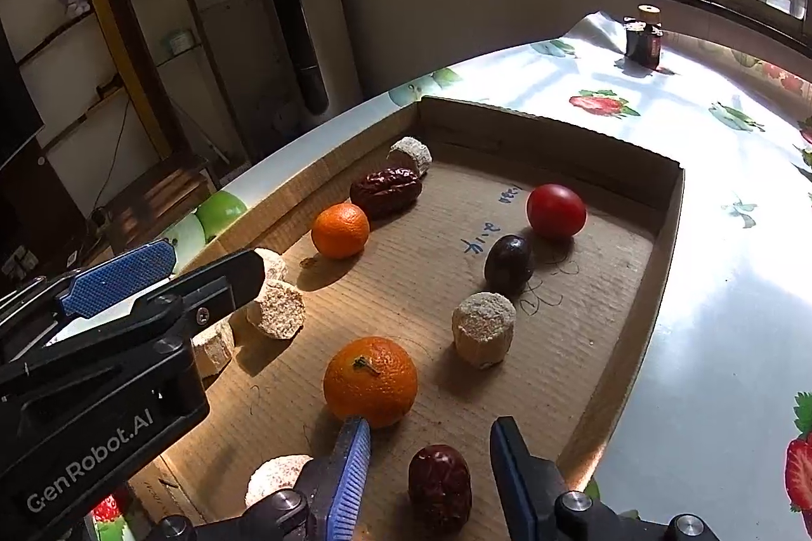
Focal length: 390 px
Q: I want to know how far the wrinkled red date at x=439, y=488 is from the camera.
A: 4.6 in.
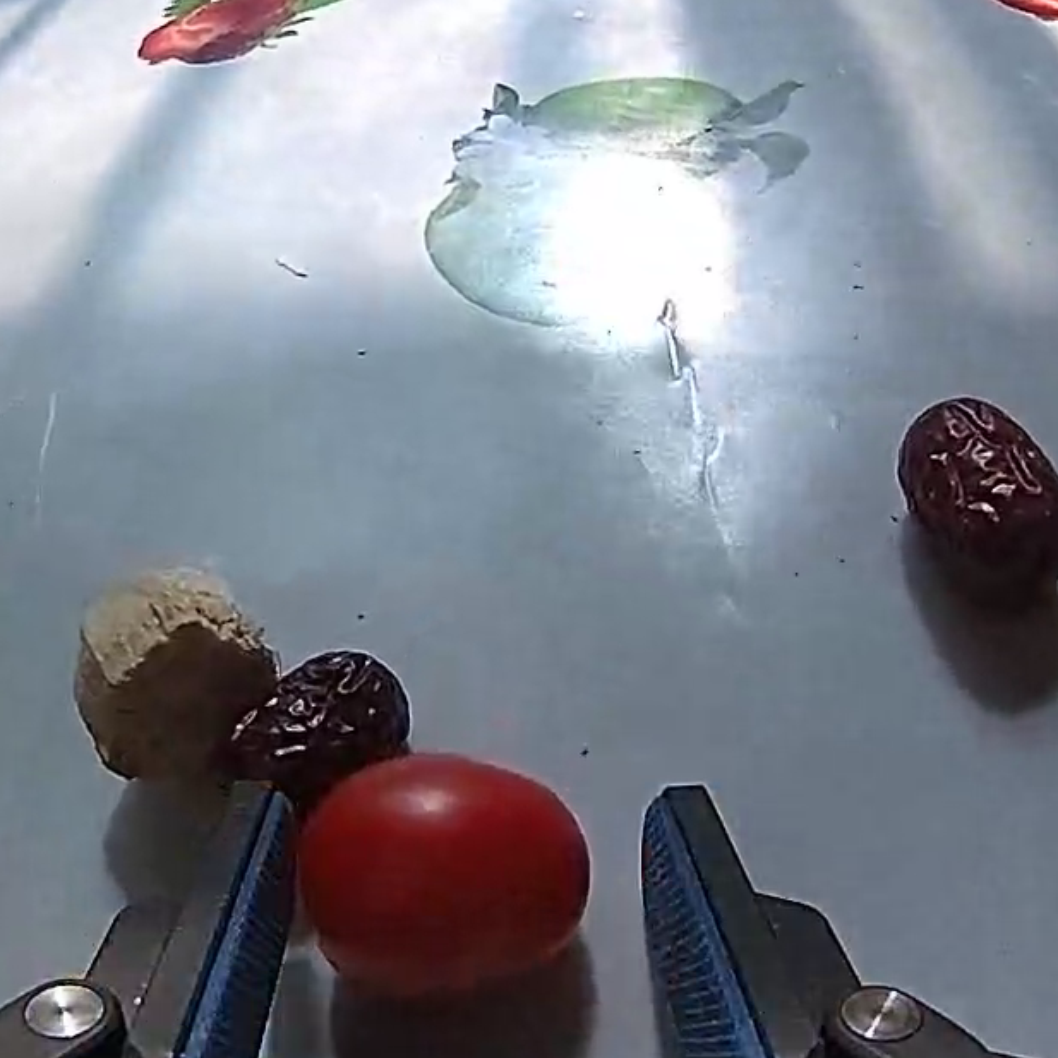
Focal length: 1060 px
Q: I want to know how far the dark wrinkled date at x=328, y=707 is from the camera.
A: 5.1 in.
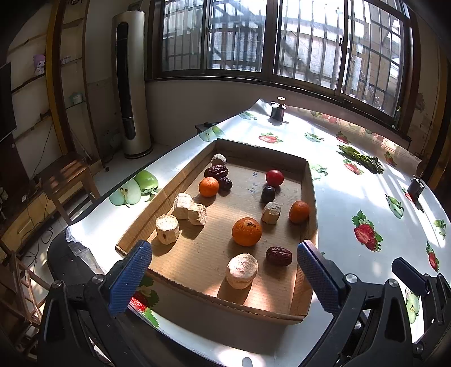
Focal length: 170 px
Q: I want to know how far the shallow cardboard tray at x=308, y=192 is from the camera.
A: 10.2 in.
